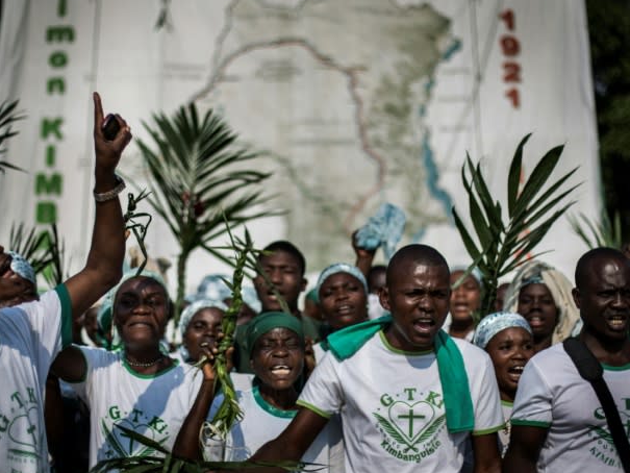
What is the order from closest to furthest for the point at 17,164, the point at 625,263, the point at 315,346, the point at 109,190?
1. the point at 109,190
2. the point at 625,263
3. the point at 315,346
4. the point at 17,164

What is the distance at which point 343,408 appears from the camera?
3290 mm

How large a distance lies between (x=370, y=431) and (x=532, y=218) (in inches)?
79.8

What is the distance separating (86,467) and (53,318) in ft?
5.02

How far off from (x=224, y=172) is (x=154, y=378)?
707 cm

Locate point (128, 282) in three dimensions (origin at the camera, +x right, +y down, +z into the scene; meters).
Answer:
(-0.82, 0.20, 3.84)

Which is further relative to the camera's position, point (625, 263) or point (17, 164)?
point (17, 164)

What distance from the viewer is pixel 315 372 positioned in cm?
331

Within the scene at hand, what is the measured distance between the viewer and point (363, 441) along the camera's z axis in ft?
10.4

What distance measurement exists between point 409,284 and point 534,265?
291 cm

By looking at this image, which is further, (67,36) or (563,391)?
(67,36)

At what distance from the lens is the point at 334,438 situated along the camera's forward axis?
137 inches

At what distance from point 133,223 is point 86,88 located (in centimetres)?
816

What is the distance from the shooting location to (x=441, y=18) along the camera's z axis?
11.0 meters

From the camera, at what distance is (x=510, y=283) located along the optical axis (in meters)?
5.84

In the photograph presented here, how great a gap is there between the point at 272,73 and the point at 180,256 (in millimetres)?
5311

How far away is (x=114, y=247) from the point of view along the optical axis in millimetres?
2963

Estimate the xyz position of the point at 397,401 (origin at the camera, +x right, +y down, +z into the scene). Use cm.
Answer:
(30, 59, 316)

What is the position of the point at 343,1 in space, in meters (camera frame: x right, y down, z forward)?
(0.36, -3.02, 11.25)

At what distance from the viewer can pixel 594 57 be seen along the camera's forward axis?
13.4m

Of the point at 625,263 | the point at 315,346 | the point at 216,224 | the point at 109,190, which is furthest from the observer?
the point at 216,224

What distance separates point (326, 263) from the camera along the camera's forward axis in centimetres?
1095
